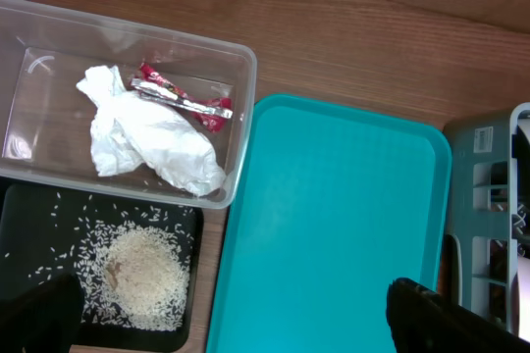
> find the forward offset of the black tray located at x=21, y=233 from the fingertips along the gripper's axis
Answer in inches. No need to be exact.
10in
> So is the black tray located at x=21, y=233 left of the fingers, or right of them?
Left
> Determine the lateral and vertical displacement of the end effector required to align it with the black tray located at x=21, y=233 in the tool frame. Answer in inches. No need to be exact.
11in to the left and 7in down
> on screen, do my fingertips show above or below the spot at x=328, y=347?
Above
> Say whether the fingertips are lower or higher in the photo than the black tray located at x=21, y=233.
Lower
